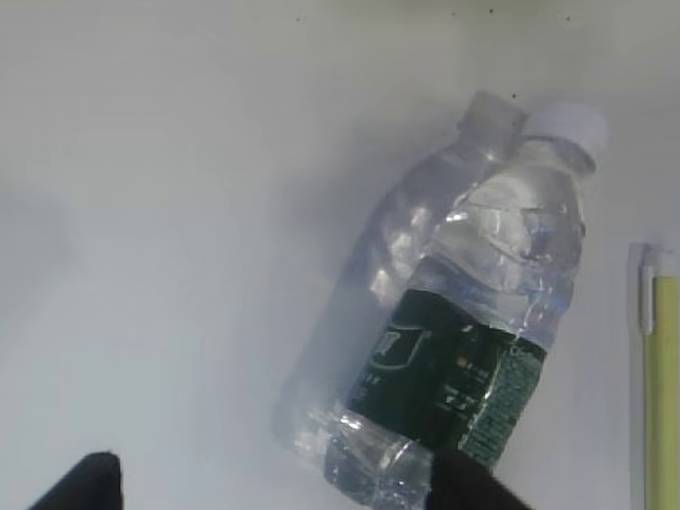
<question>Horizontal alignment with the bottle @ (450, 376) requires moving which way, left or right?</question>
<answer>right</answer>
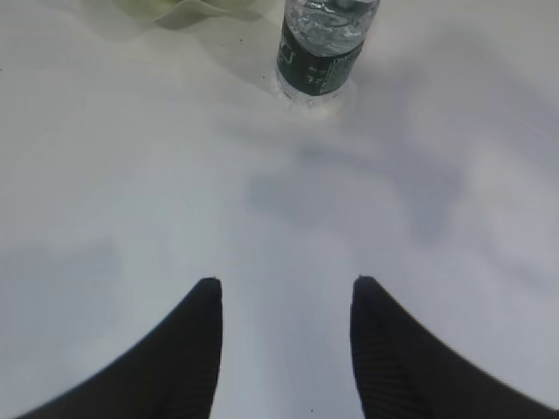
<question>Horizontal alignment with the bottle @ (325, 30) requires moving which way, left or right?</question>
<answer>right</answer>
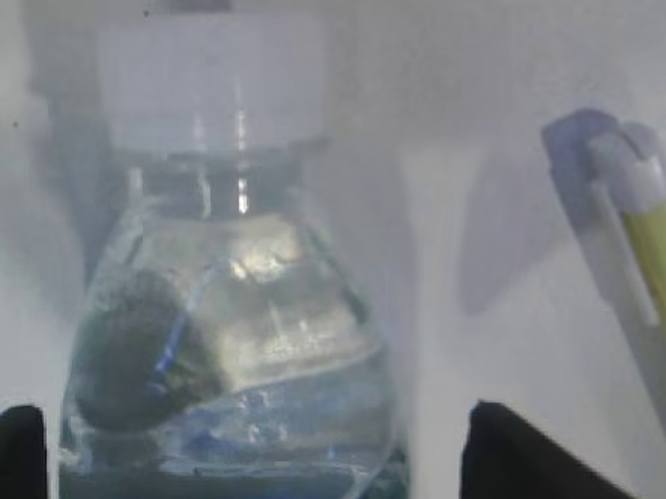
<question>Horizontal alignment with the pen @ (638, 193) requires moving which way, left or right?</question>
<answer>right</answer>
